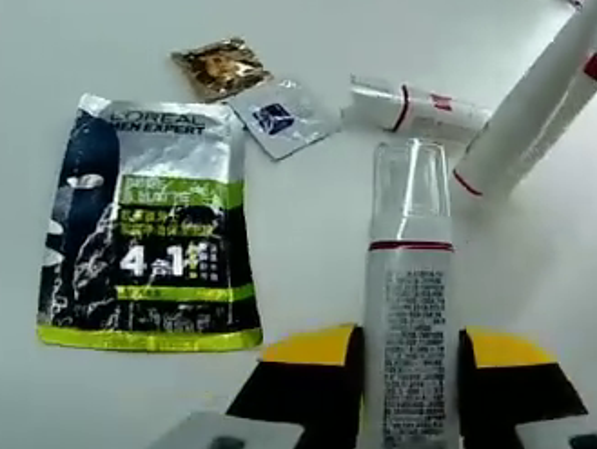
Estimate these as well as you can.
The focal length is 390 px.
* **the large black-and-green sachet located at <149, 224> depth:** 7.9 inches.
* **the spot at pixel <137, 286> camera range:** 7.2 inches.
* **depth to the tall white tube located at <525, 108>:** 6.3 inches.
* **more distant: the spot at pixel <332, 266> or the spot at pixel <144, 97>:** The spot at pixel <144, 97>.
* **which nearer the spot at pixel <576, 397> or the gold sachet located at <220, 64>:** The spot at pixel <576, 397>.
* **real distance the gold sachet located at <220, 64> to the large black-and-green sachet located at <149, 224>:** 5.8 inches.
* **distance camera to the spot at pixel <381, 73>:** 12.5 inches.
* **camera depth of the spot at pixel <454, 331>:** 4.0 inches.
